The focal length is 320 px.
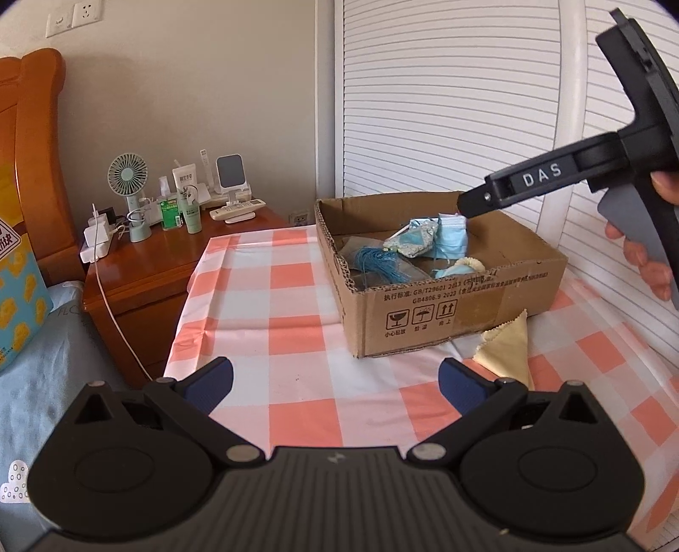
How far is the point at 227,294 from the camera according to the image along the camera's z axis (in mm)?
371

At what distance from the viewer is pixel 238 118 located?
83.5 centimetres

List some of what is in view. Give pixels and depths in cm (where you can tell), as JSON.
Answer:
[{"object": "yellow cloth", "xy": [507, 346], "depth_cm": 27.6}, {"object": "white cable", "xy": [111, 314]}, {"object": "wooden nightstand", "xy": [144, 259], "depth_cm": 57.3}, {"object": "cardboard box", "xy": [428, 316], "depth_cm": 27.3}, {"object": "bed", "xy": [42, 382]}, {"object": "fan", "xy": [127, 178], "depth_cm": 58.5}]

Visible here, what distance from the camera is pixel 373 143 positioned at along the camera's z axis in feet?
2.843

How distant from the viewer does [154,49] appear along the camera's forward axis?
57.9 cm

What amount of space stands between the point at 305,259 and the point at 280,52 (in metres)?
0.786

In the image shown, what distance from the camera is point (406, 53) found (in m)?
0.630

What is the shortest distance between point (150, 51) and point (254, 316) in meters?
0.834

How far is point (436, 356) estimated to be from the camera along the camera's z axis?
28.7 cm

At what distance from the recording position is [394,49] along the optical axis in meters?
0.652

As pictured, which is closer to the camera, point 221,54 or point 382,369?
point 382,369

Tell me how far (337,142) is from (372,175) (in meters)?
0.215

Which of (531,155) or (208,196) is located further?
(208,196)

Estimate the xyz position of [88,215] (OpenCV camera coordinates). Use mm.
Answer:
(-718, -202, 696)

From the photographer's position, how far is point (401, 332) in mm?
276

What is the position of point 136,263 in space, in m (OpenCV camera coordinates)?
(-0.412, -0.044, 0.557)

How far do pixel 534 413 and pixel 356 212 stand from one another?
1.377ft

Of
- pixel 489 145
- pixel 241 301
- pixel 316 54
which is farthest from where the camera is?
pixel 316 54
